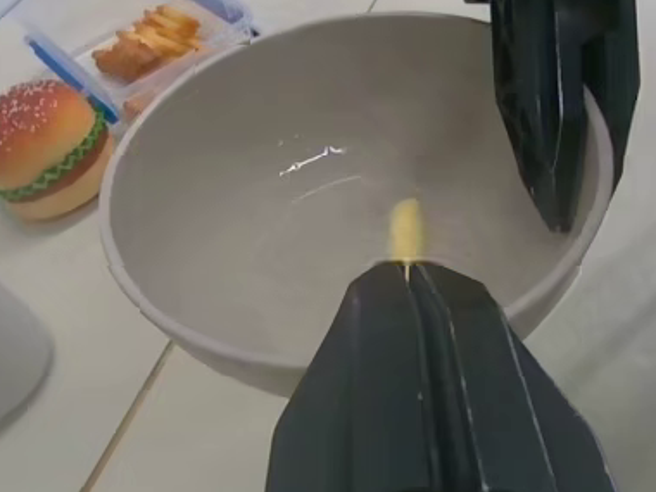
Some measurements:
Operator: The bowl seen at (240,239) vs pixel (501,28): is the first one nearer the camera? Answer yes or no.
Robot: No.
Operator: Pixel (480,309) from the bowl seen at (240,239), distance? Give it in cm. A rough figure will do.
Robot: Around 14 cm.
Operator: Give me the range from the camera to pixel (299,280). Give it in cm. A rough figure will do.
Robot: Around 20 cm.
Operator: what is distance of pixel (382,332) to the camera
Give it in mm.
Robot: Around 72 mm.
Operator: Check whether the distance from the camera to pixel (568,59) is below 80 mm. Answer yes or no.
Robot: No.
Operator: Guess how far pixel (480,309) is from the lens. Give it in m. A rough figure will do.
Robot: Around 0.07 m.
